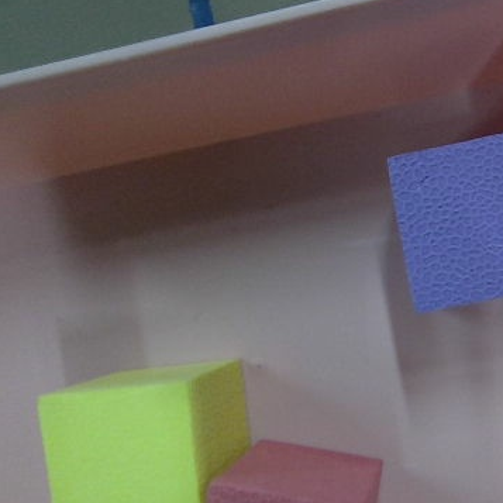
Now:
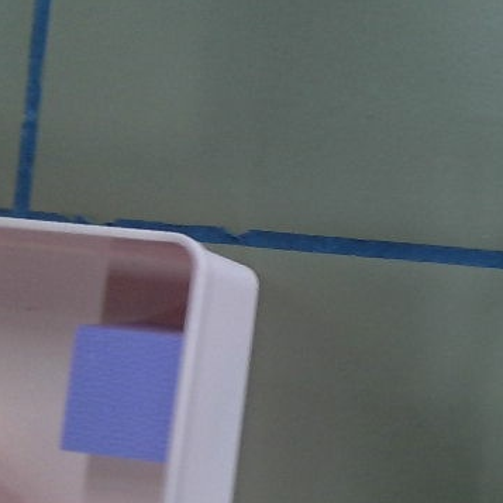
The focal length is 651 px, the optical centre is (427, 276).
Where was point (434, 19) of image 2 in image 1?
out of view
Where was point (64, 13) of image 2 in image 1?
out of view
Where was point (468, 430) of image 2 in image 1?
out of view
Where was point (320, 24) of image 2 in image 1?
out of view
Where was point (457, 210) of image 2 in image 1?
out of view
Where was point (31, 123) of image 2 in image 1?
out of view
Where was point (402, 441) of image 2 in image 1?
out of view
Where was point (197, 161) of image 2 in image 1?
out of view
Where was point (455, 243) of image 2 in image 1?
out of view
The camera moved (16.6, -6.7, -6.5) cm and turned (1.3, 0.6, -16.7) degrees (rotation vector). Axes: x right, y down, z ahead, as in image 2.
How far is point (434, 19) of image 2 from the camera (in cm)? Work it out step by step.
In image 1: out of view, so can't triangulate
Depth ≈ 37.5 cm
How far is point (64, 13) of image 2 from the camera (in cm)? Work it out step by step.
In image 1: out of view, so can't triangulate
Depth ≈ 39.0 cm
